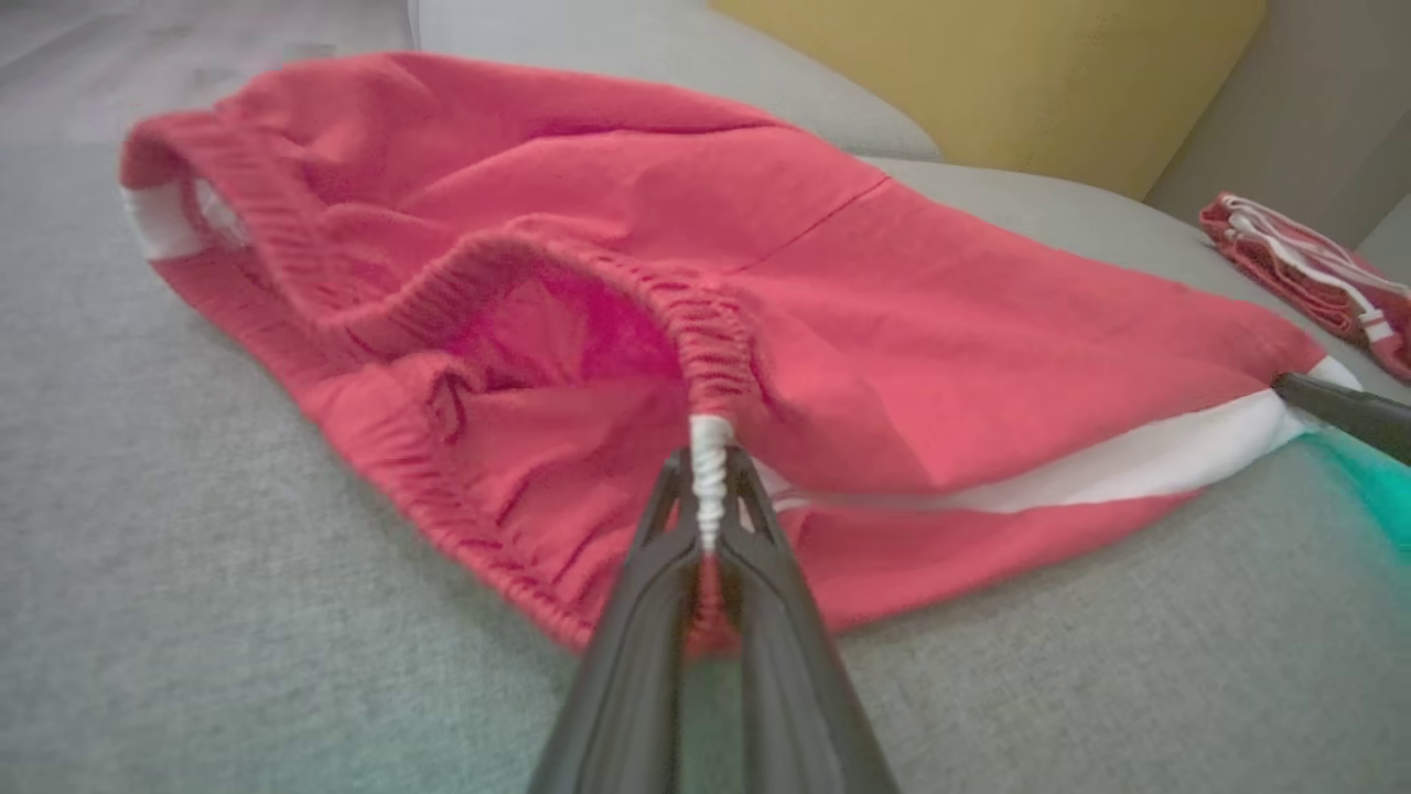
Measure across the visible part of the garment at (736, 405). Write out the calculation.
Physical size ≈ 26.2 cm
Opposite edges: (123, 165), (1095, 547)
Apparent size = √((1095 − 123)² + (547 − 165)²) = 1044 px
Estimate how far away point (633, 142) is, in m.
0.183
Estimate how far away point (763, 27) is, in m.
1.024
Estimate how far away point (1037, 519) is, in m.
0.141
